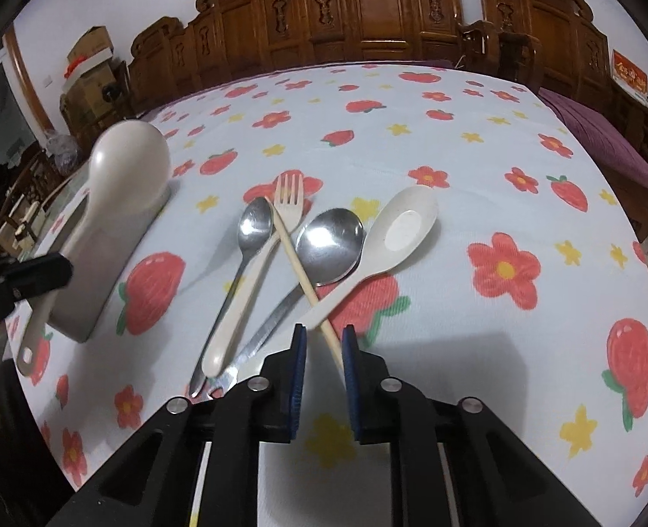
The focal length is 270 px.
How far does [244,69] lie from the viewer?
3.501 feet

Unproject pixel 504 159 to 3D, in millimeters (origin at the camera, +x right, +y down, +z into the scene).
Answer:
(178, -103, 202)

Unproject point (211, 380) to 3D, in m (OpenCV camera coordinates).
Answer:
(-0.065, 0.067, 0.132)

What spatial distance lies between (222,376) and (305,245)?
0.304ft

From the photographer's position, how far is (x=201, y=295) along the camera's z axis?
0.556ft

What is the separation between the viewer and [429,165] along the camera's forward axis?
0.684ft

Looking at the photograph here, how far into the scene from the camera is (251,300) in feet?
0.524

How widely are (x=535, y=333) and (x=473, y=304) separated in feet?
0.149

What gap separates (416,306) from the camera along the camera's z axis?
5.47 inches

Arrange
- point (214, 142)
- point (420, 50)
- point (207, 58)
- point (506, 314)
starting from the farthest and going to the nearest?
1. point (207, 58)
2. point (420, 50)
3. point (214, 142)
4. point (506, 314)

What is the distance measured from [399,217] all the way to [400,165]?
0.283ft

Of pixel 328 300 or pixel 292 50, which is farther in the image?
pixel 292 50

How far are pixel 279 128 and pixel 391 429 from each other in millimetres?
330

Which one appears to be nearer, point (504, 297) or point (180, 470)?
point (180, 470)

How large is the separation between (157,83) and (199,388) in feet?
6.522

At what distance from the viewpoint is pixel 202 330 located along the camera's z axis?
15.3 centimetres

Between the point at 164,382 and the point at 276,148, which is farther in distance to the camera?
the point at 276,148

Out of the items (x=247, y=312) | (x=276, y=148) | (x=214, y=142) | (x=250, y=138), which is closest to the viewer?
(x=247, y=312)

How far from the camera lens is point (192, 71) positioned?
111.9 cm

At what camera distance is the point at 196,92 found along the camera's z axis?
1.211 metres

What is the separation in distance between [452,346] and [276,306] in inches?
4.03

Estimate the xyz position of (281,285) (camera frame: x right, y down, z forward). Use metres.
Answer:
(-0.027, 0.013, 0.163)

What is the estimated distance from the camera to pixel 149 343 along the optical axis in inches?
6.03
